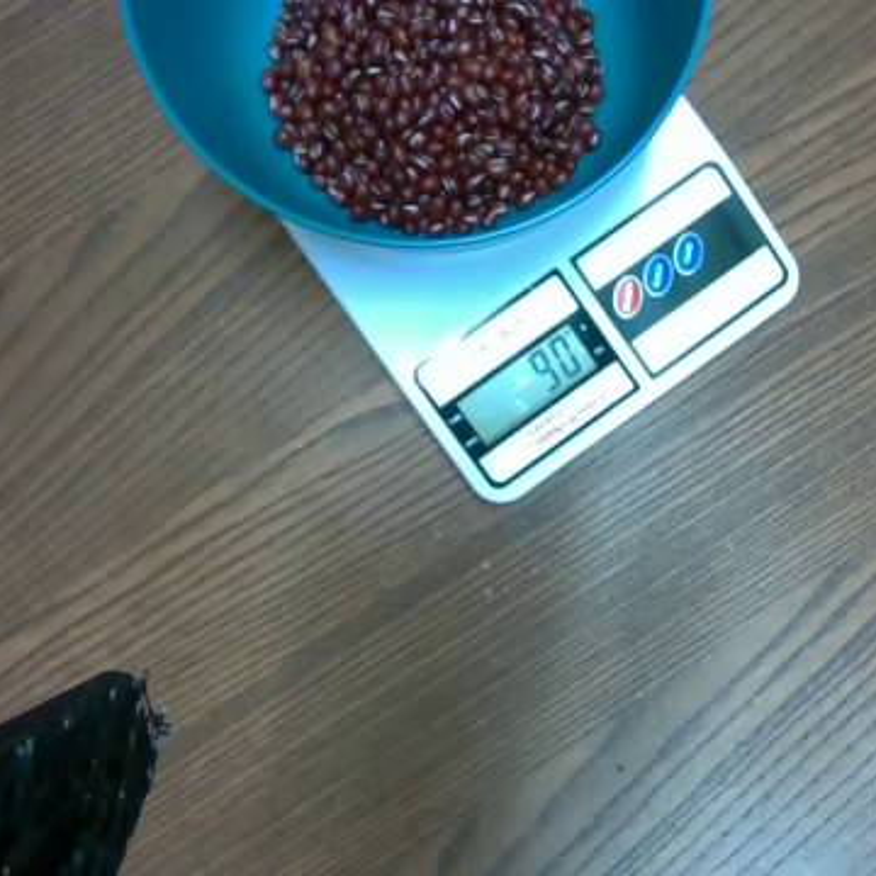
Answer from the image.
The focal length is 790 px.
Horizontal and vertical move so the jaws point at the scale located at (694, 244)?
Right 2 in; up 0 in.
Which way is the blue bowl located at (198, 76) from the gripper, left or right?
Left.
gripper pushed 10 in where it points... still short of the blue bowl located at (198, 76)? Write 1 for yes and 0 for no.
0
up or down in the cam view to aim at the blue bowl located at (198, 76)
Up.
